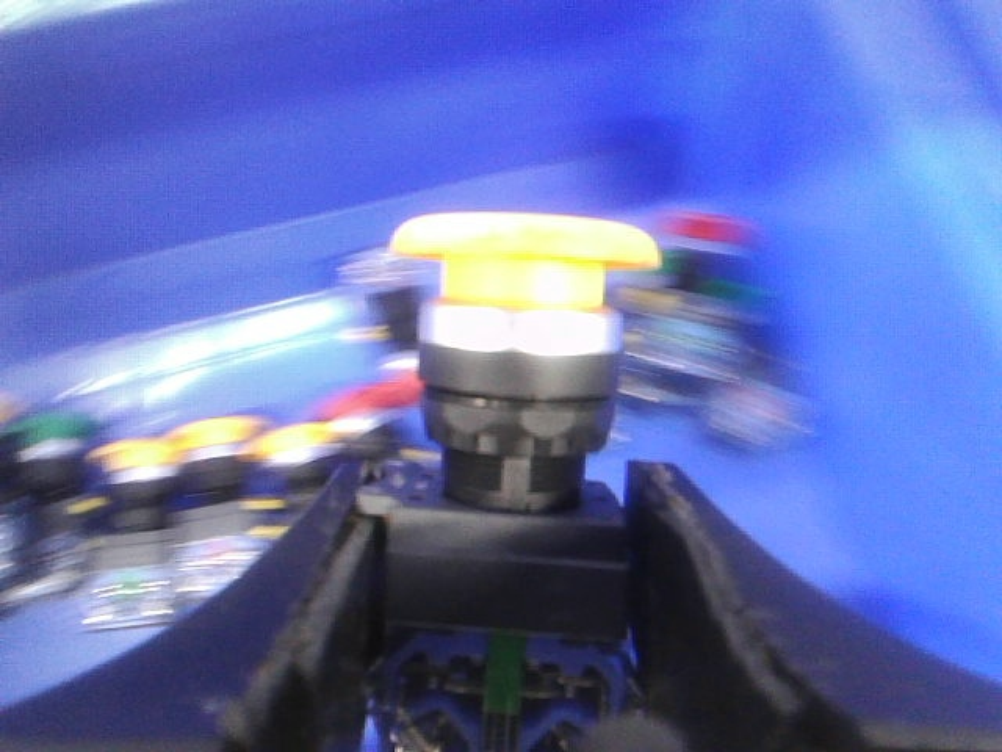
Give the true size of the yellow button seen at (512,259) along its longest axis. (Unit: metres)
0.035 metres
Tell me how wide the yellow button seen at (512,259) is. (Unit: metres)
0.012 metres
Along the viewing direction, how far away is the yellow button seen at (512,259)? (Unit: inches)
4.1 inches
